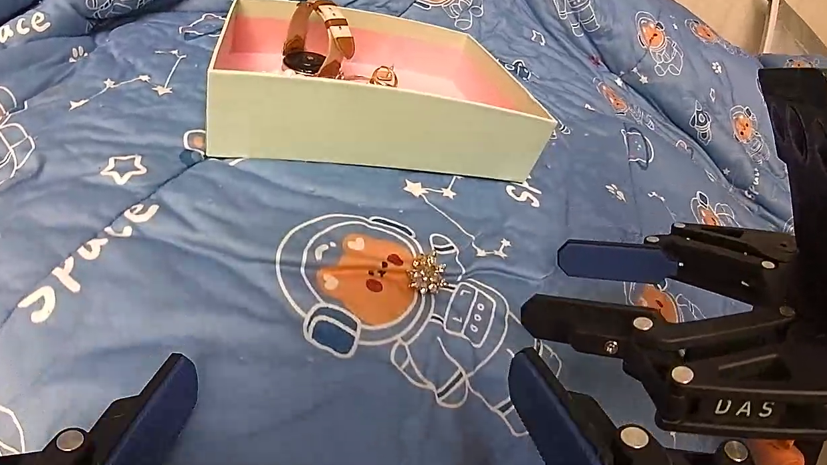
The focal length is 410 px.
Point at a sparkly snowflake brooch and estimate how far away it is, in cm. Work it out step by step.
Pixel: (427, 274)
Edge pixels: (422, 253), (431, 293)
Apparent span = sqrt((431 - 422)^2 + (293 - 253)^2) = 41 px
Real span: about 1.9 cm
Depth = focal length * real span / apparent span = 410 * 1.9 / 41 = 19.0 cm
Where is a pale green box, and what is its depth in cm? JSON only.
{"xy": [369, 137], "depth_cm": 20.9}
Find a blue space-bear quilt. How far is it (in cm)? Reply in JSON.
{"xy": [155, 257], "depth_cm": 14.4}
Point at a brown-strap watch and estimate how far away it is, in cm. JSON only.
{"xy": [315, 40], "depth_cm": 29.5}
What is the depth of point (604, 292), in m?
0.202
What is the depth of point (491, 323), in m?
0.167
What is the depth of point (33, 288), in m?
0.115
